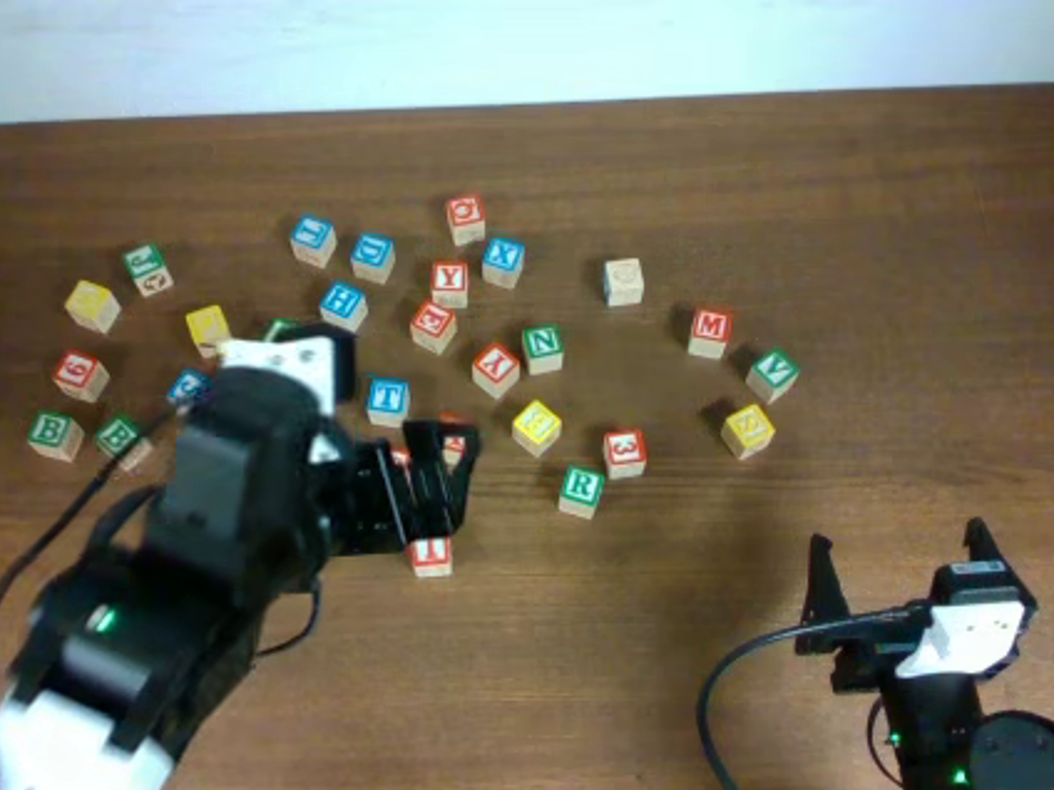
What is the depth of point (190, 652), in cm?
46.8
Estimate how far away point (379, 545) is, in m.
0.619
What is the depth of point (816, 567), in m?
0.768
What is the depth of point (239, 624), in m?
0.500
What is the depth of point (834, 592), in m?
0.726
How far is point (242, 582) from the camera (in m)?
0.528
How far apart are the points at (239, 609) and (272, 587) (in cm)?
4.0
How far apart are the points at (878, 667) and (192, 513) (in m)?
0.443
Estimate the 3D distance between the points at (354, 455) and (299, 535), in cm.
5.8
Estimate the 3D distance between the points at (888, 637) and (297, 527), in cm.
37.7
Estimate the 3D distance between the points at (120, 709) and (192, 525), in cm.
8.5
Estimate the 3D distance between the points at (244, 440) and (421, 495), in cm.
15.9
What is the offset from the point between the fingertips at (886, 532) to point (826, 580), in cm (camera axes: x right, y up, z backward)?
-5.3, -2.7, 4.2
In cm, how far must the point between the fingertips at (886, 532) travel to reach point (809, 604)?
7.4
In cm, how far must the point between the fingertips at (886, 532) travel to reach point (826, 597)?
8.6
